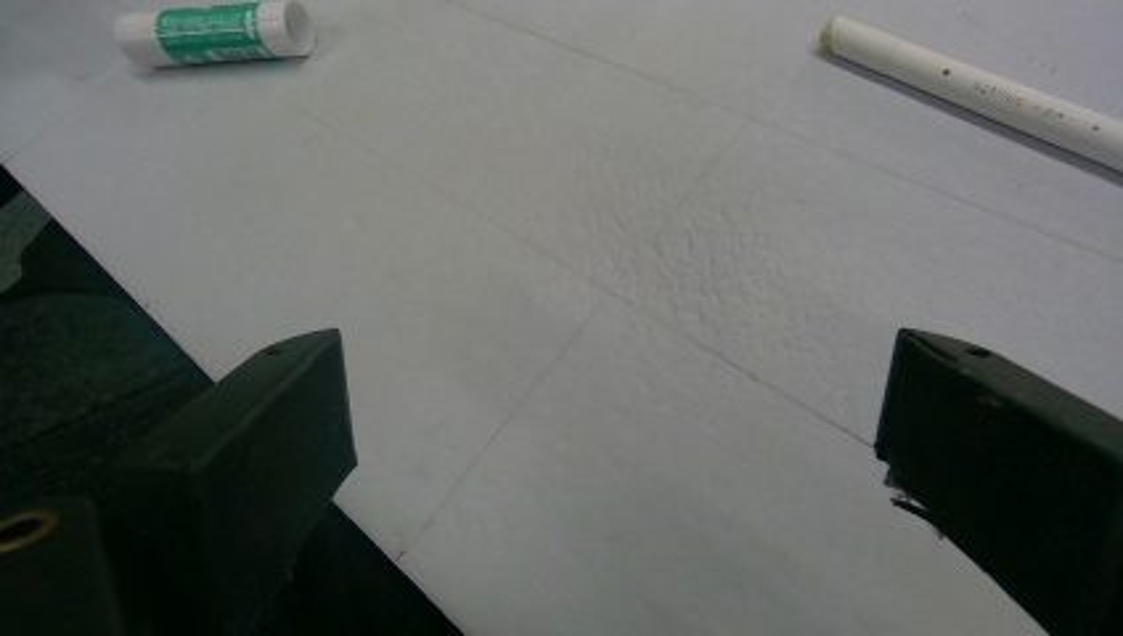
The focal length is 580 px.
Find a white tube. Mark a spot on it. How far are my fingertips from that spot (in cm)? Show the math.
Where the fingertips would meet: at (606, 350), depth ≈ 11.2 cm
White tube: at (229, 33), depth ≈ 27.4 cm
Ahead = object depth - fingertip depth = 27.4 - 11.2 = 16.2 cm
Right of the fingertips ≈ -16.8 cm
Down from the fingertips ≈ -14.3 cm
Total distance = √(ahead² + right² + down²) = √(16.2² + (-16.8)² + (-14.3)²) = 27.4 cm
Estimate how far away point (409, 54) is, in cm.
27.5
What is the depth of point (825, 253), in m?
0.192
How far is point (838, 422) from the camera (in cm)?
16.8
